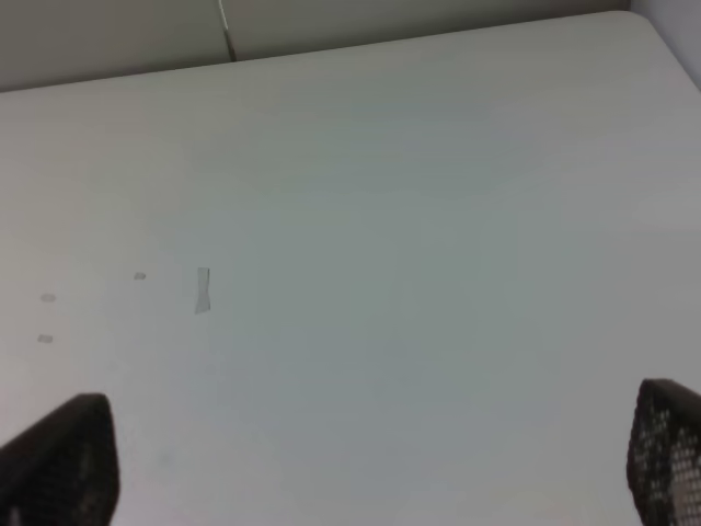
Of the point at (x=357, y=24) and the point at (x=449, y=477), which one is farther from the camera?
The point at (x=357, y=24)

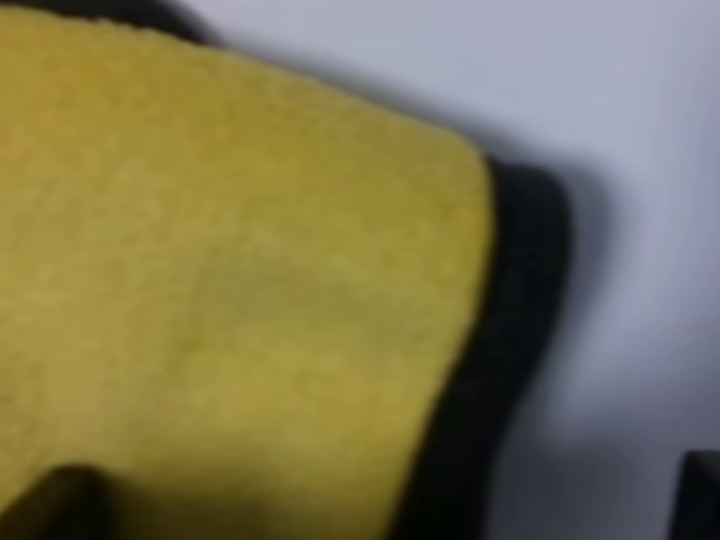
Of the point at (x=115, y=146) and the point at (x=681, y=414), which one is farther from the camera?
The point at (x=681, y=414)

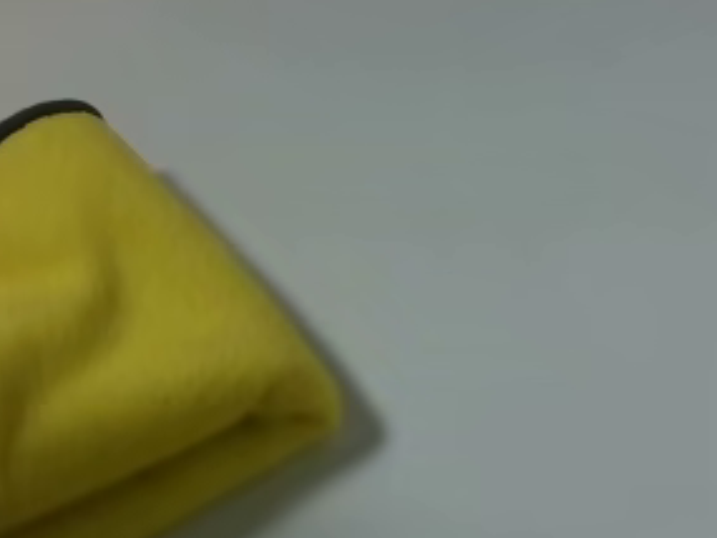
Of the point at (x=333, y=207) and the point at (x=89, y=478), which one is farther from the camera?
The point at (x=333, y=207)

